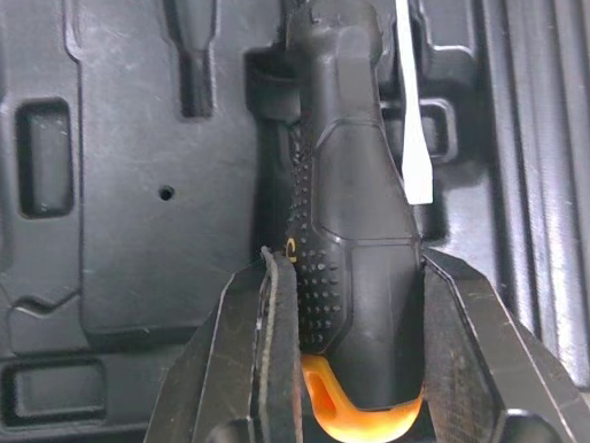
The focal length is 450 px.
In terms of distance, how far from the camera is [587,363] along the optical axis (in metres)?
0.099

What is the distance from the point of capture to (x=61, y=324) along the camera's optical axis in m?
0.112

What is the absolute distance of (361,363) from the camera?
0.253 feet

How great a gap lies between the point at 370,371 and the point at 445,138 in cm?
6.5

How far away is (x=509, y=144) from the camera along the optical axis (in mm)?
104

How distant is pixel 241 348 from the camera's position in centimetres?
6.1

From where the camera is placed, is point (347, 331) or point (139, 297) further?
point (139, 297)

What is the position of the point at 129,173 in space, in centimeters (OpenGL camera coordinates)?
(-3.9, 1.1, -10.7)

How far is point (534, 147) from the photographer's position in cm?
10.2

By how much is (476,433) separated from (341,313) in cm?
2.7

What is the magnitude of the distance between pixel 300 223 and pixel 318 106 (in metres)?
0.021

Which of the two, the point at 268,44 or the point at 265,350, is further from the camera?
the point at 268,44

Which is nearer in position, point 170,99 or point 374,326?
point 374,326

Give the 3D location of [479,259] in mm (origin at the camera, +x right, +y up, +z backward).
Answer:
(44, -9, -105)

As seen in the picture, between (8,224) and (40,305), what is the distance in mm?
22

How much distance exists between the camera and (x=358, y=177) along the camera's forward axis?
7.9 cm

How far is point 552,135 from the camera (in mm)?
102

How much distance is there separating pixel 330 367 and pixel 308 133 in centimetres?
4.2

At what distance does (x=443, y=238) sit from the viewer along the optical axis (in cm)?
10.6

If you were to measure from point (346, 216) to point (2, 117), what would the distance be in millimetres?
95

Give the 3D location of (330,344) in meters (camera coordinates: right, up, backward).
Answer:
(0.006, -0.021, -0.079)
